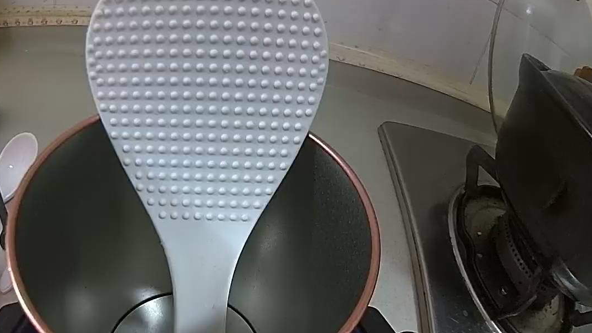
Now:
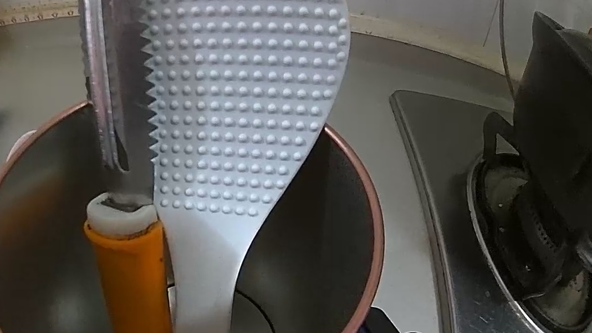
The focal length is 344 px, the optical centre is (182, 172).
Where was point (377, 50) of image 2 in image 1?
[368, 82]
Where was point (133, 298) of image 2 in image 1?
moved
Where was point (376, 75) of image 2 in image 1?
[366, 106]
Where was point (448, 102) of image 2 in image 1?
[433, 135]
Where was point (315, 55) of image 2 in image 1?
moved
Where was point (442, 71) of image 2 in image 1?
[429, 105]
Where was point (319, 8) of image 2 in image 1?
moved
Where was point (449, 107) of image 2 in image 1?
[434, 140]
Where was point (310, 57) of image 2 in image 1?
moved
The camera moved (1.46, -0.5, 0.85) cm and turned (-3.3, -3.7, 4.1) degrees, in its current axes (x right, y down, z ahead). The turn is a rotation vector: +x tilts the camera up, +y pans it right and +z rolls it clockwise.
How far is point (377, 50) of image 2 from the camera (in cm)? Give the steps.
Match in image 1: (368, 82)
Lens distortion: too large to triangulate
Depth ≈ 33.9 cm
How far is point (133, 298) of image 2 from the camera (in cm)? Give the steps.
Match in image 1: it moved, so can't triangulate
Depth ≈ 9.6 cm
